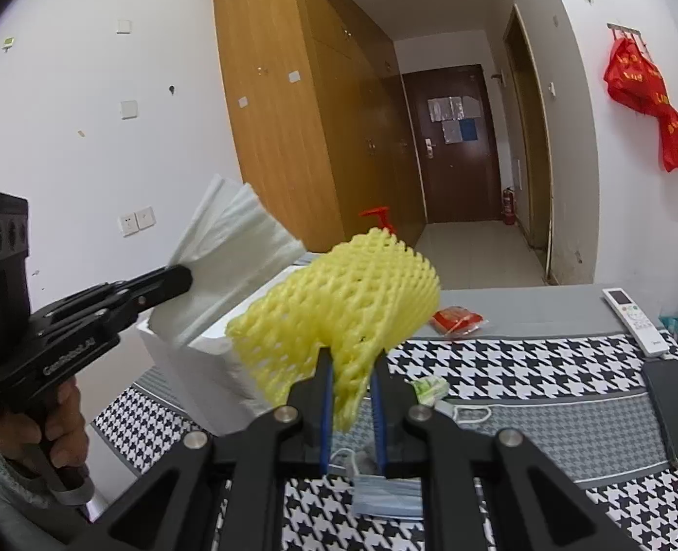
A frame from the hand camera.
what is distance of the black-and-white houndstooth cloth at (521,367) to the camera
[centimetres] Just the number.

32.0

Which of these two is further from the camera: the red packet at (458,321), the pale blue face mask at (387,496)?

red packet

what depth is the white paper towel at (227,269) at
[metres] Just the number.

0.183

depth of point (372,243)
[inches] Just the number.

6.2

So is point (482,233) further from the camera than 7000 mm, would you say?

no

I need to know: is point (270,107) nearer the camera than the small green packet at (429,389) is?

no

